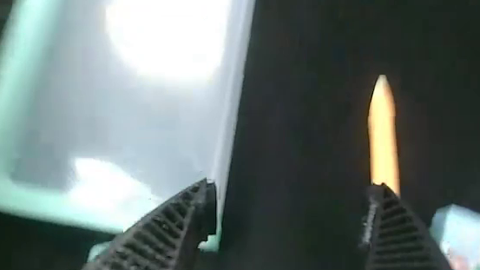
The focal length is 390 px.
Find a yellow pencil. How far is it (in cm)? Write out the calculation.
Position in the image: (383, 140)
Edge pixels: (368, 136), (395, 134)
Size in pixels = √((395 - 368)² + (136 - 134)²) = 27 px
Physical size ≈ 1.2 cm
Depth = focal length × physical size / size in pixels = 390 × 1.2 / 27 = 17.3 cm
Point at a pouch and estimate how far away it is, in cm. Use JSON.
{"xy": [136, 67], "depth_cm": 20.5}
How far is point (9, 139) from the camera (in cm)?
19.6
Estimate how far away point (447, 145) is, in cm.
18.4
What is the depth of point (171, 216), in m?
0.112
